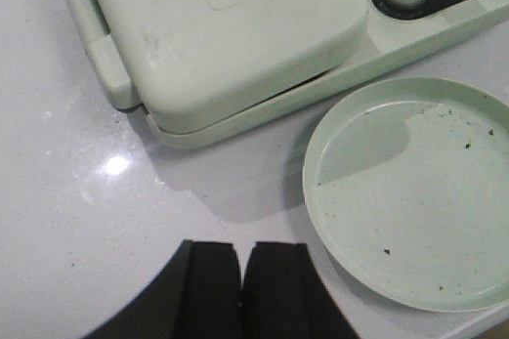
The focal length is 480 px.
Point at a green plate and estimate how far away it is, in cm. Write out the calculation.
Pixel: (430, 190)
Opposite edges: (429, 78), (429, 311)
Apparent size = 311 - 78 = 233 px
Actual size ≈ 18.3 cm
Distance = focal length · actual size / apparent size = 480 · 18.3 / 233 = 37.7 cm
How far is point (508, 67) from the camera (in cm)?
41.3
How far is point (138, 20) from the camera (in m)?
0.330
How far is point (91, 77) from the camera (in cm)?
43.3
